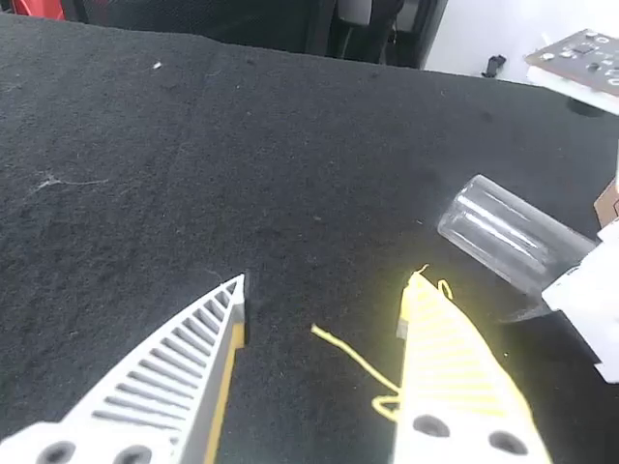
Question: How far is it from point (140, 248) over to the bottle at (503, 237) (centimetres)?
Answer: 20.1

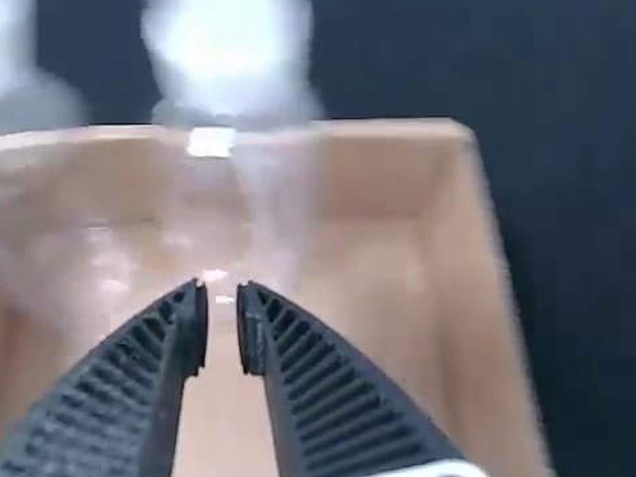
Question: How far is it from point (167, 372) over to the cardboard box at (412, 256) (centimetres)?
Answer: 13.7

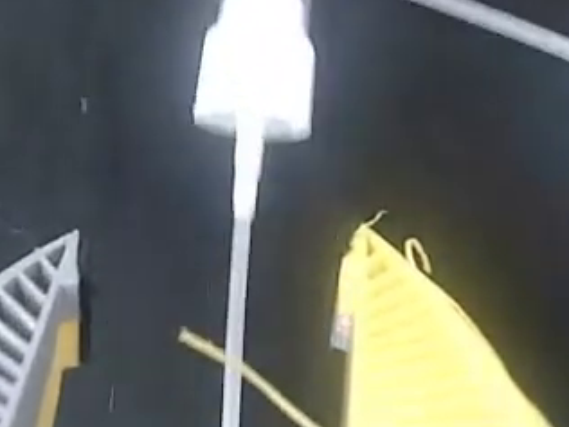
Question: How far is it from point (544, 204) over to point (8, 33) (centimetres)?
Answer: 12.3

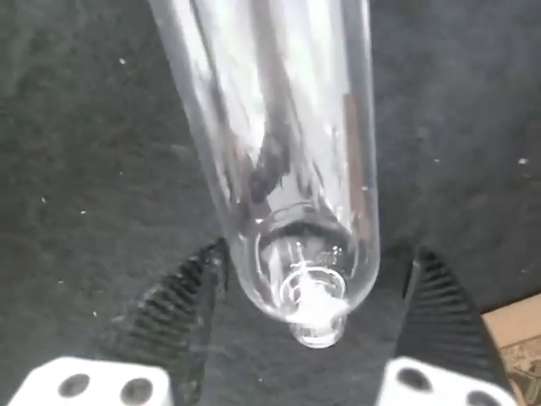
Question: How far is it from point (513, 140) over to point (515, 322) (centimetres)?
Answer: 7.5

